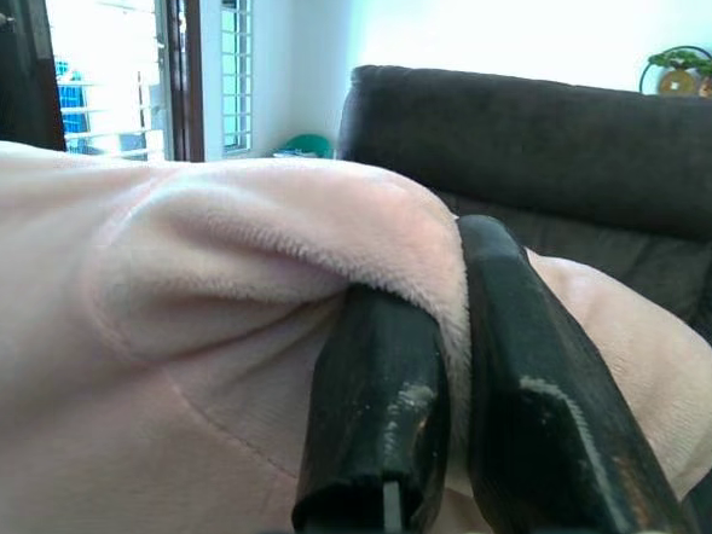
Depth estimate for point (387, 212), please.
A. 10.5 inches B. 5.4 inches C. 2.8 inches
C.
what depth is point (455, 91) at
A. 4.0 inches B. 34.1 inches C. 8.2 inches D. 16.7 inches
B.
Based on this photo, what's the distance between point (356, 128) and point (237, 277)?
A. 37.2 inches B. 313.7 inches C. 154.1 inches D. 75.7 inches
A.
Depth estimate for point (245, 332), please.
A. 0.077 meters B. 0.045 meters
A.
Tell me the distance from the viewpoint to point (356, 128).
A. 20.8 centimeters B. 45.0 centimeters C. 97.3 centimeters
C.
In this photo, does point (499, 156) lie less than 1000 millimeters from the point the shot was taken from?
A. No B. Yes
B.
